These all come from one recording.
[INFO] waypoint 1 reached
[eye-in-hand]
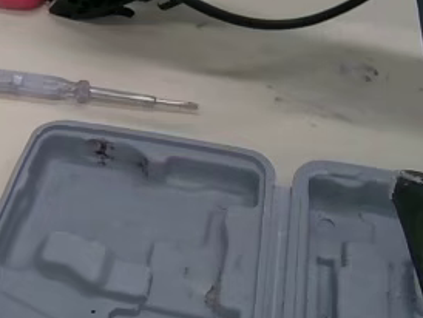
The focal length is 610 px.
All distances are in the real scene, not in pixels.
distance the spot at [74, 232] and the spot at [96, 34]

Just about 15.4 centimetres.

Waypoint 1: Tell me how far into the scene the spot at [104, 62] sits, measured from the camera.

35.8 centimetres.

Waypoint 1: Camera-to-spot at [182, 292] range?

Roughly 25.6 centimetres.

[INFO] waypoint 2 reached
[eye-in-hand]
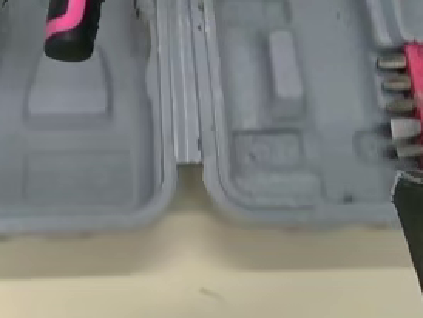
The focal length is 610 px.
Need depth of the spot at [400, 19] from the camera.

Approximately 19.8 centimetres.

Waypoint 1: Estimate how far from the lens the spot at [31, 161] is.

The spot at [31, 161] sits about 28.5 centimetres away.

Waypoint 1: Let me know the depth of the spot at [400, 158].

Depth: 32.2 centimetres.

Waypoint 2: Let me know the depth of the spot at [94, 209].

The camera is 18.0 centimetres from the spot at [94, 209].

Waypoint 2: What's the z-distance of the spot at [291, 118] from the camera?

Somewhere near 19.2 centimetres.

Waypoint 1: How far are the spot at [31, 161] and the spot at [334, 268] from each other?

About 14.4 centimetres apart.

